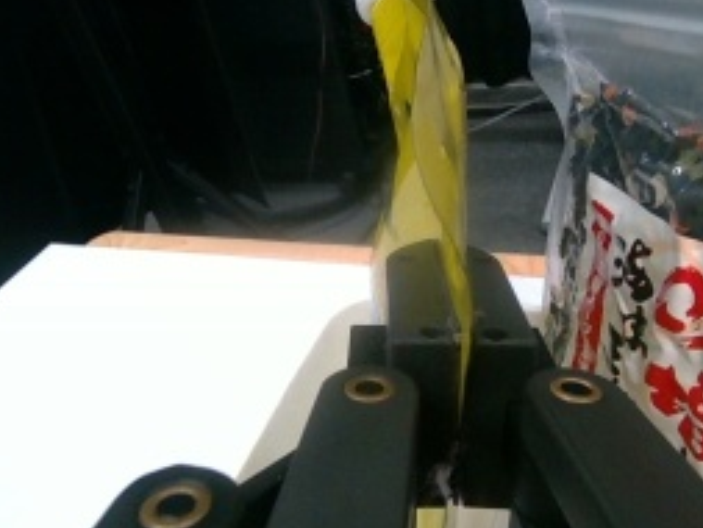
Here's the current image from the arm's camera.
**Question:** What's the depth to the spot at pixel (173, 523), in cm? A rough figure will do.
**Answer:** 6

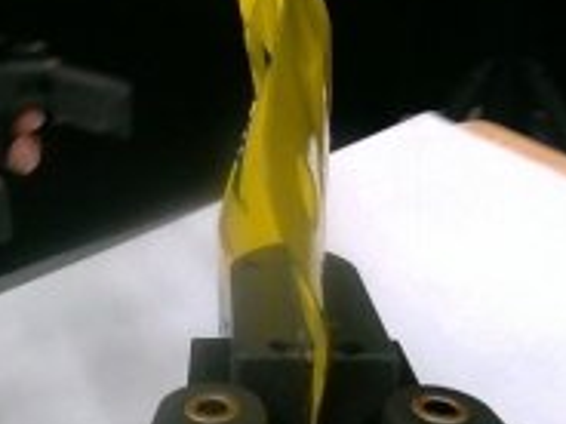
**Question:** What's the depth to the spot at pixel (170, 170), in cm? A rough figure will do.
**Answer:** 129

